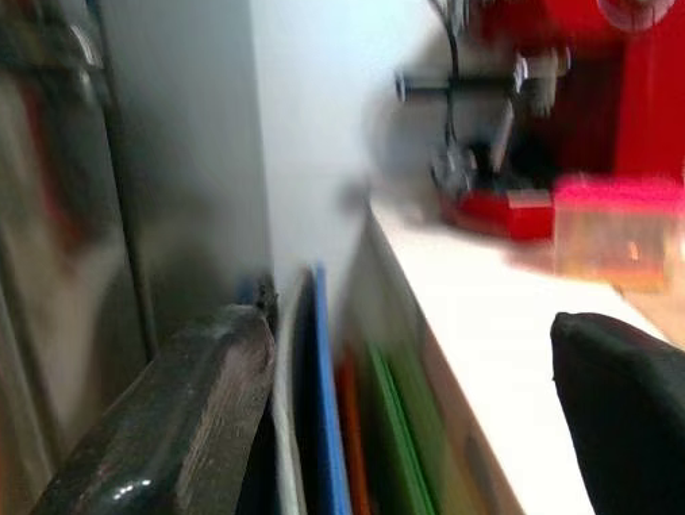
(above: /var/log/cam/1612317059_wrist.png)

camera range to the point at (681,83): 48.8 cm
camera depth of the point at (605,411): 7.9 cm
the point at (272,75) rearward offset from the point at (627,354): 62.1 cm
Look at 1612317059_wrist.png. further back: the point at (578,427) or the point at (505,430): the point at (505,430)
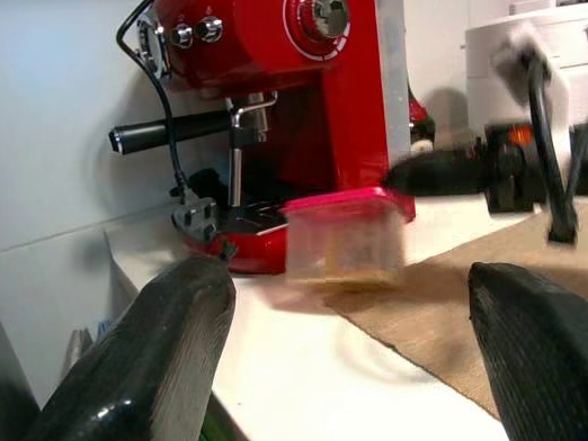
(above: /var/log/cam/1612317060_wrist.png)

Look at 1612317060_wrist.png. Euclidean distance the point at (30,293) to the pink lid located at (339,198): 42.9 cm
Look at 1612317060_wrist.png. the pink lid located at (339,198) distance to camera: 36.0 cm
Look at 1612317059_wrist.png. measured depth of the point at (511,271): 45.1 cm
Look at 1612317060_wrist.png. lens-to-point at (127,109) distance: 59.7 cm
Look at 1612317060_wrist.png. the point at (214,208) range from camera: 46.9 cm
